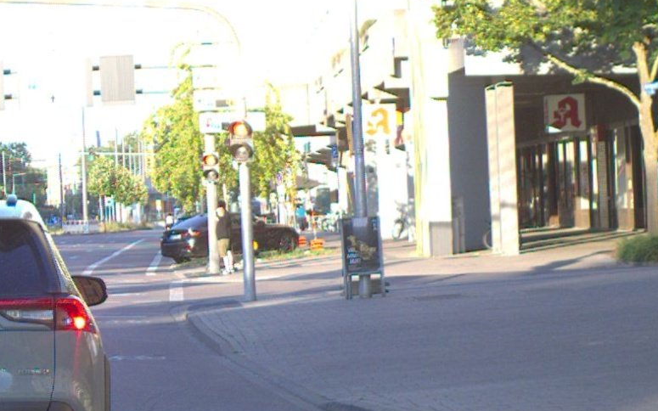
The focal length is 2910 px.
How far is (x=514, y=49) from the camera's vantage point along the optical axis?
69941 millimetres

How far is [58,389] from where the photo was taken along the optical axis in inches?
486

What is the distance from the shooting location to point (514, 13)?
6678 centimetres

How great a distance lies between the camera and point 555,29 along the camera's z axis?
2551 inches

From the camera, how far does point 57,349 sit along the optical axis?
486 inches

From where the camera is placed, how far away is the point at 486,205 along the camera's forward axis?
75.5 meters

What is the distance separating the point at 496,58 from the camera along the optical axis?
69.9 metres
